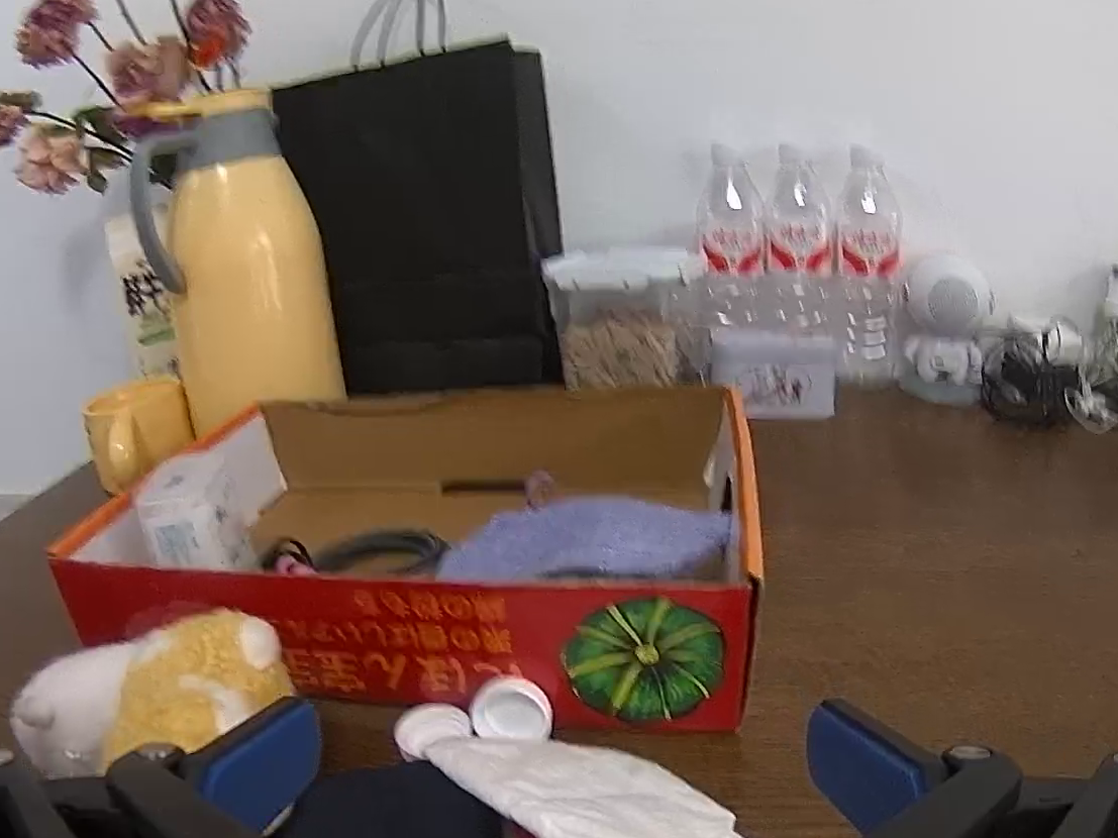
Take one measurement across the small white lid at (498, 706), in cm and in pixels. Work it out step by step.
Real size ≈ 3.1 cm
Endpoints: (470, 704), (551, 711)
Apparent size = √((551 − 470)² + (711 − 704)²) = 81 px
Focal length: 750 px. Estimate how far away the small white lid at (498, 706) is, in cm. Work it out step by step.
Distance = focal length × real size ÷ apparent size = 750 × 3.1 ÷ 81 = 28.7 cm
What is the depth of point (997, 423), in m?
0.566
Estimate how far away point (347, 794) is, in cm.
23.3
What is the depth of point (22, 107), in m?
0.549
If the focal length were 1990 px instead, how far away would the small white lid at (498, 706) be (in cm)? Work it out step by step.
Distance = focal length × real size ÷ apparent size = 1990 × 3.1 ÷ 81 = 76.2 cm
